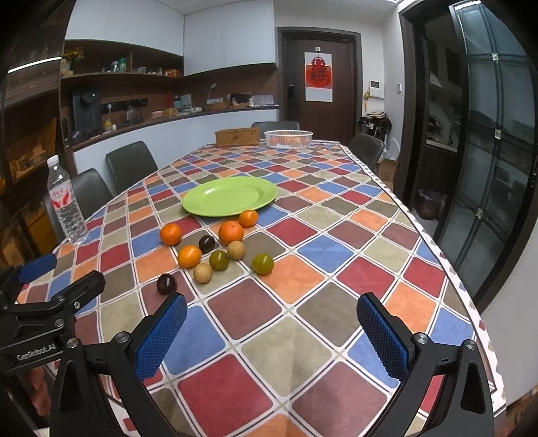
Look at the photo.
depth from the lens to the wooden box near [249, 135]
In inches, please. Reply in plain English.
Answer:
The wooden box near [249, 135] is at a depth of 42.4 inches.
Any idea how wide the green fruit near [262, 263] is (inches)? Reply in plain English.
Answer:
Width-wise, the green fruit near [262, 263] comes in at 1.1 inches.
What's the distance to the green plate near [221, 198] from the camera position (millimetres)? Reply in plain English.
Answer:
The depth of the green plate near [221, 198] is 473 millimetres.
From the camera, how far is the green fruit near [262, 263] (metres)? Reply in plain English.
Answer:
The depth of the green fruit near [262, 263] is 0.265 metres.
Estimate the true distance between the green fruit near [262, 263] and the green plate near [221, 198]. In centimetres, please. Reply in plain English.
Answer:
Measured in 3D, the distance from the green fruit near [262, 263] to the green plate near [221, 198] is 26.3 centimetres.
